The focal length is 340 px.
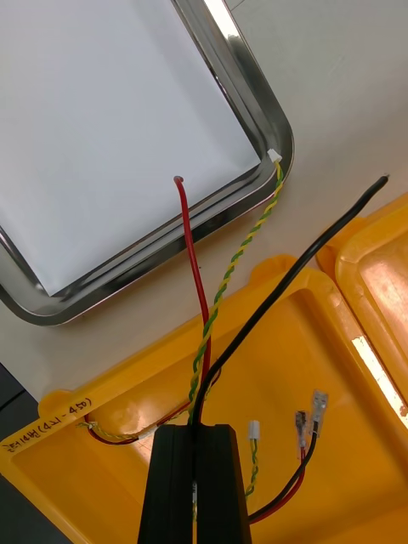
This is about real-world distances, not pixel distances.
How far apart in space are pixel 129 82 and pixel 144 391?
0.879 ft

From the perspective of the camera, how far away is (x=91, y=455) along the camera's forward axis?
1.135 feet

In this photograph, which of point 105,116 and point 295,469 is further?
point 295,469

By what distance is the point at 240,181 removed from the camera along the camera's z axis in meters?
0.259

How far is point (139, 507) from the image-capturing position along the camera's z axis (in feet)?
1.206

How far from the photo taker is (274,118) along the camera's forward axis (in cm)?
22.4

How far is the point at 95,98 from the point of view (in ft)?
0.819

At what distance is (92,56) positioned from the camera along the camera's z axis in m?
0.242

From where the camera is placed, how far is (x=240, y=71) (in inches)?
8.65

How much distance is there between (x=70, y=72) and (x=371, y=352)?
29.7cm

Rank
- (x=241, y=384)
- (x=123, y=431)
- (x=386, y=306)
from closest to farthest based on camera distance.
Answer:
1. (x=386, y=306)
2. (x=241, y=384)
3. (x=123, y=431)

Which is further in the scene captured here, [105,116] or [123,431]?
[123,431]

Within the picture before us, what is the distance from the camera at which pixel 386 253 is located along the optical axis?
278 millimetres

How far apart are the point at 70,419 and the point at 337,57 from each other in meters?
0.335

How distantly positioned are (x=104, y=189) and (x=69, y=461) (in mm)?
260

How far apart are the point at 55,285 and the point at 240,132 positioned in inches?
7.88

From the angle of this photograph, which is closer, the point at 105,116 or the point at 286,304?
the point at 105,116

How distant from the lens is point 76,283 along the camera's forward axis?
29.0 centimetres

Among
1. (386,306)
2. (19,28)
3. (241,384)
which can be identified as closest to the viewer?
(19,28)

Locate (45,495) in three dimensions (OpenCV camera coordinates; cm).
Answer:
(-12.9, 19.1, 28.3)

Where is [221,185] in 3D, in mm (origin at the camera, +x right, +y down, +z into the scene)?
(19, -68, 264)

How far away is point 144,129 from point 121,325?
169mm

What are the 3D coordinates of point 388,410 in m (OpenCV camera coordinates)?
(0.142, 0.103, 0.247)
